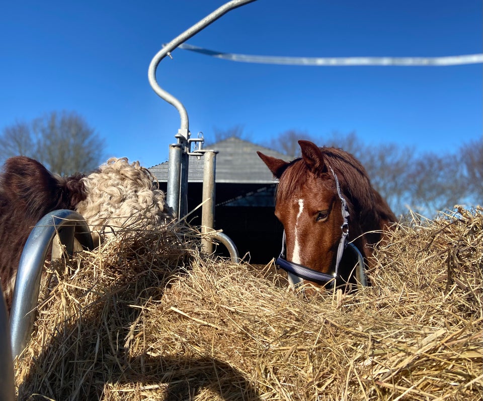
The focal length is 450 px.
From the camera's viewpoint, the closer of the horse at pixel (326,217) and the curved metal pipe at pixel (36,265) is the curved metal pipe.
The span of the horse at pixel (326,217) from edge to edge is 0.49 metres.
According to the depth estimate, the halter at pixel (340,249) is 1.96 metres from the camera.
